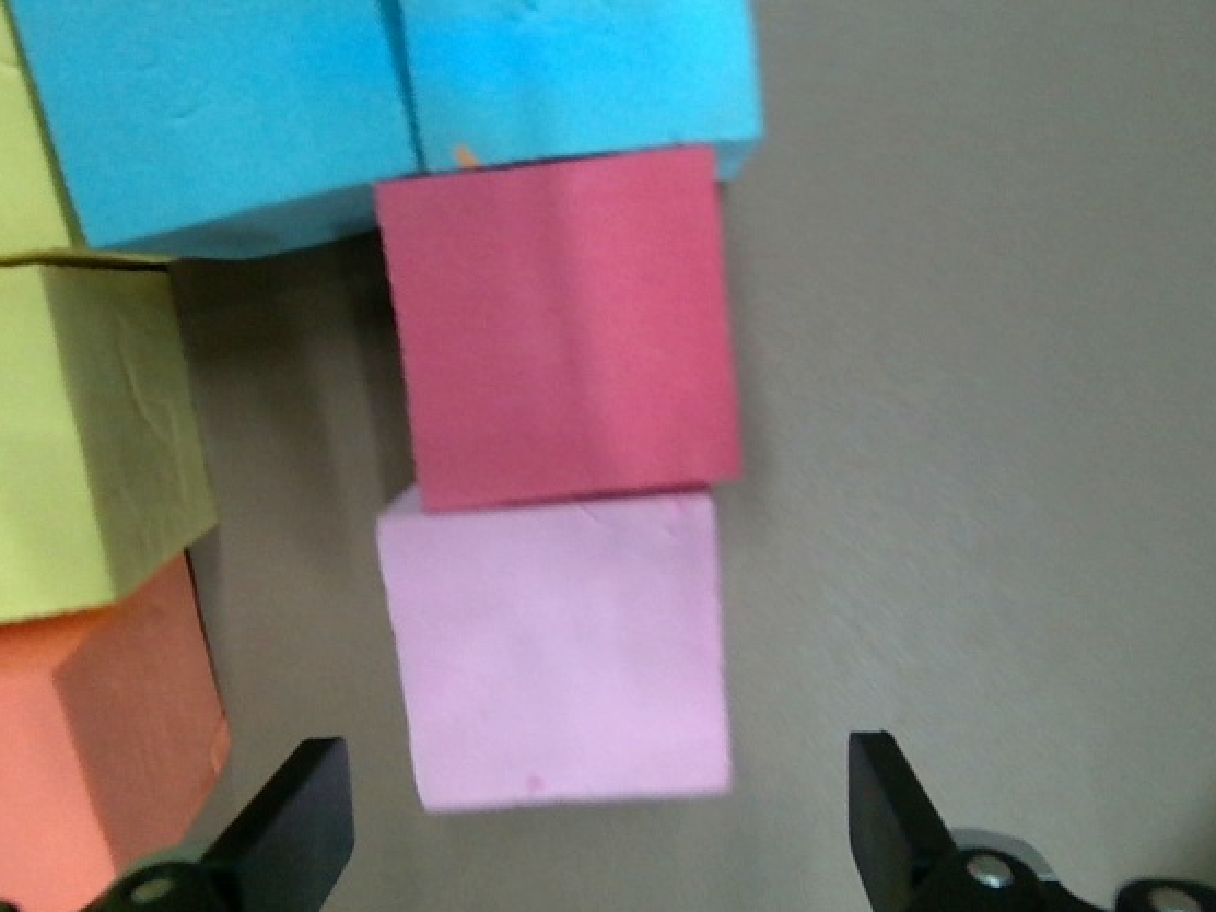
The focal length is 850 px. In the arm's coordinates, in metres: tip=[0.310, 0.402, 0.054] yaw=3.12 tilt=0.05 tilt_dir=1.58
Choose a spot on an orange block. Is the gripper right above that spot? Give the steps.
Orange block: pixel (86, 749)
Going straight down, the gripper lands at: (601, 738)
Offset right in the picture ≈ -0.101 m
Offset up in the picture ≈ 0.000 m
Picture right, in the arm's axes = (cos(yaw), sin(yaw)) = (cos(3.12), sin(3.12)) = (-1.000, 0.022)
Picture up, in the arm's axes = (-sin(yaw), cos(yaw)) = (-0.022, -1.000)
Move = offset right × picture right + offset up × picture up = -0.101 × (-1.000, 0.022) + 0.000 × (-0.022, -1.000) = (0.101, -0.002) m
Target = tip + move = (0.310, 0.402) + (0.101, -0.002) = (0.411, 0.400) m
Distance to move = √(0.101² + (-0.002)²) = 0.101 m
Lined up (within 0.02 m)? 0.101 ≥ 0.02, so no
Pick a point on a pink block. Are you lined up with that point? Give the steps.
Pink block: pixel (552, 641)
Going straight down, the gripper lands at: (601, 738)
Offset right in the picture ≈ -0.009 m
Offset up in the picture ≈ 0.021 m
Picture right, in the arm's axes = (cos(yaw), sin(yaw)) = (cos(3.12), sin(3.12)) = (-1.000, 0.022)
Picture up, in the arm's axes = (-sin(yaw), cos(yaw)) = (-0.022, -1.000)
Move = offset right × picture right + offset up × picture up = -0.009 × (-1.000, 0.022) + 0.021 × (-0.022, -1.000) = (0.009, -0.021) m
Target = tip + move = (0.310, 0.402) + (0.009, -0.021) = (0.319, 0.381) m
Distance to move = √(0.009² + (-0.021)²) = 0.023 m
Lined up (within 0.02 m)? 0.023 ≥ 0.02, so no
